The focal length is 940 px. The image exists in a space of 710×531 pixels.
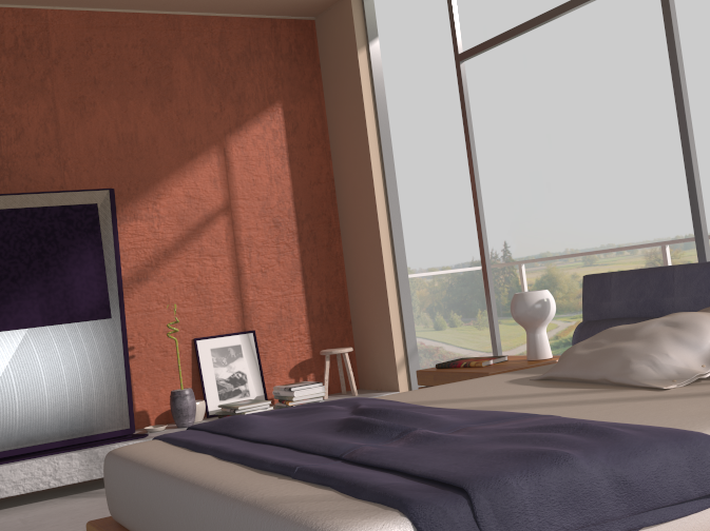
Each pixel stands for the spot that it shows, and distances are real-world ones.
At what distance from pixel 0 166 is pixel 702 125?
1973 centimetres

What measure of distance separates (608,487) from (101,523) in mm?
1977

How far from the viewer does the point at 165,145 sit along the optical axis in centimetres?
655

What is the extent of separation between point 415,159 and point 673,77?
63.4 feet

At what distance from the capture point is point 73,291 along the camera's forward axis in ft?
18.8

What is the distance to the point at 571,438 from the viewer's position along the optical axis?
2231 mm

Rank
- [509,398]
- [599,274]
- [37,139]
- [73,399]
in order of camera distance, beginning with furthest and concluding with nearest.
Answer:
1. [37,139]
2. [73,399]
3. [599,274]
4. [509,398]

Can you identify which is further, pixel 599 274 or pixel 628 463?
pixel 599 274

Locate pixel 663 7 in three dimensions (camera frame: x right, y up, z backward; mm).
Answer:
(1460, 1222, -4399)

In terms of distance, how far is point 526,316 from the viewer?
458cm

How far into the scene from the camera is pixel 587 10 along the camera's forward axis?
22.9 meters

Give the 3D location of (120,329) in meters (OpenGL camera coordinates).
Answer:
(-1.46, -0.40, -5.85)

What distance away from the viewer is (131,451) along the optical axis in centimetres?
320

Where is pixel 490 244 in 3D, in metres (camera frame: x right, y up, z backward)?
(3.36, 0.52, -23.30)

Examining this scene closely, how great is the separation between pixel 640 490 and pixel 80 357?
4.28 meters

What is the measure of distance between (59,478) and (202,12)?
11.1 ft

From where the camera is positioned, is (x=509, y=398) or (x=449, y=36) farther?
(x=449, y=36)

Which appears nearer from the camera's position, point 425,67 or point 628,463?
point 628,463

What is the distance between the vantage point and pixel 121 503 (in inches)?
121

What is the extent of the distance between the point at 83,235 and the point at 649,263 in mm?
18958

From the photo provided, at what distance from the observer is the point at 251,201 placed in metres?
6.83

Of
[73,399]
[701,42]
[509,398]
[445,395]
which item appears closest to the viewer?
[509,398]

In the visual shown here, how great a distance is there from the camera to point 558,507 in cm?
200
